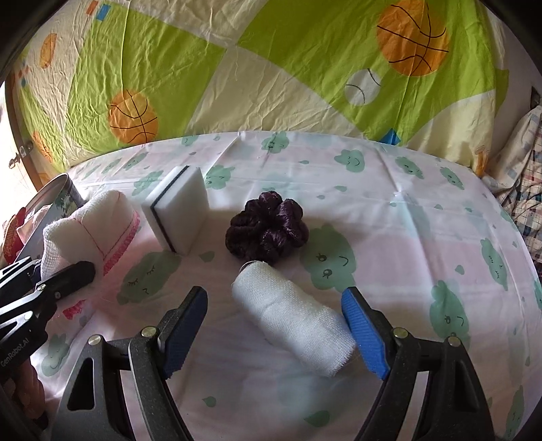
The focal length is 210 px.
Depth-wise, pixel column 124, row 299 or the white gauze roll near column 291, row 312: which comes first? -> the white gauze roll near column 291, row 312
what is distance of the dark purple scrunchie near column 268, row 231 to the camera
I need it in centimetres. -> approximately 14.9 cm
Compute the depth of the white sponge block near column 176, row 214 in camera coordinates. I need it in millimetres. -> approximately 144 mm
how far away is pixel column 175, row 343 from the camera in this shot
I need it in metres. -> approximately 0.070 m
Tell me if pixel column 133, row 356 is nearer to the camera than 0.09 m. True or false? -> true
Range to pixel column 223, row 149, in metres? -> approximately 0.308 m
